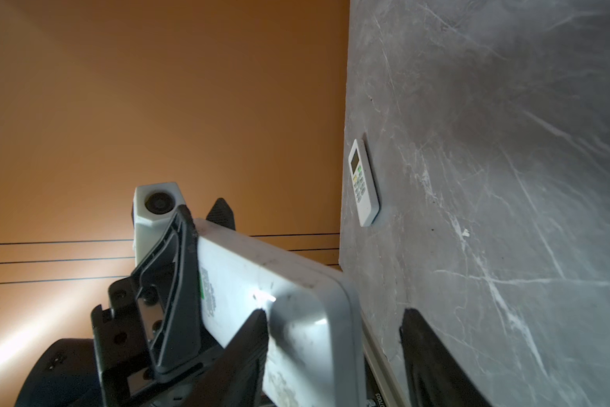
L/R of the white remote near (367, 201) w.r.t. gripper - Right
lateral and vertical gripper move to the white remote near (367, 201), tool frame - 5 cm to the right, 12 cm down
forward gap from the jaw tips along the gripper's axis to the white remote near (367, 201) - 26 cm
